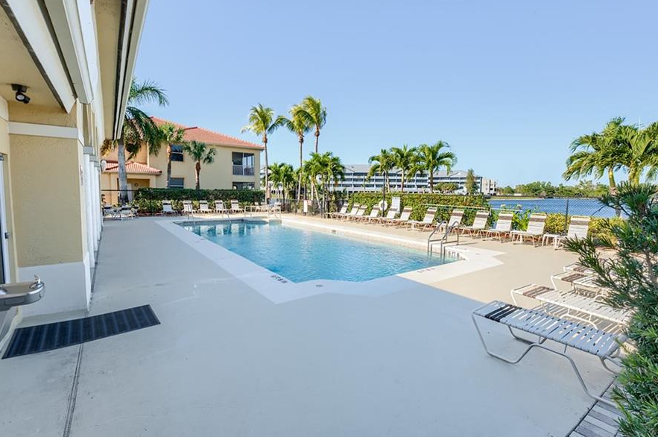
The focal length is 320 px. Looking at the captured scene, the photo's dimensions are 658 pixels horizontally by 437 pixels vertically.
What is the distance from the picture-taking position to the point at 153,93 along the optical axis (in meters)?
18.3

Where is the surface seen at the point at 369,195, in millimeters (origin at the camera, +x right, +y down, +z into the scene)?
(2372, -1389, 18926)

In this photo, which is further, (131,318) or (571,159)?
(571,159)

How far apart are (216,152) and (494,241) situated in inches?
929

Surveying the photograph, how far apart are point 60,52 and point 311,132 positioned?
71.7ft

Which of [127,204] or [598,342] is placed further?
[127,204]

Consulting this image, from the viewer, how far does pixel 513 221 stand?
37.6ft

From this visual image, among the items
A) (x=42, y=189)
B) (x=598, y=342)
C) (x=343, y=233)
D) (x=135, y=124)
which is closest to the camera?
(x=598, y=342)

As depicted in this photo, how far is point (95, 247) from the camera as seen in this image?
8.40 m

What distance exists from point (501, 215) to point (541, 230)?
155 centimetres

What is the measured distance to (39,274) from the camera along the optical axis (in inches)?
170

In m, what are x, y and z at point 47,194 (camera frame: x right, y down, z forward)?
(-3.72, -0.32, 4.30)

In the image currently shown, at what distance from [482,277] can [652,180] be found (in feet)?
17.1

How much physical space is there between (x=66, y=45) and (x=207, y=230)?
1367 cm

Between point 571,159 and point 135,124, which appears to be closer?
point 571,159

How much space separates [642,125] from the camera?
9.25 m

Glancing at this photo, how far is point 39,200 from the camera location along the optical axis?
426 centimetres

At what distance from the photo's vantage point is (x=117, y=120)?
9.78 metres

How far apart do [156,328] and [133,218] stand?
16.3 metres

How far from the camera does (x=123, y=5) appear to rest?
3281mm

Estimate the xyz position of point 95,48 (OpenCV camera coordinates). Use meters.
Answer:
(-2.90, -2.12, 4.02)

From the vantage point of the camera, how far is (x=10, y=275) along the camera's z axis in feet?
13.3

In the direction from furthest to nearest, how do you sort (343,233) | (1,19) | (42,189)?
(343,233)
(42,189)
(1,19)
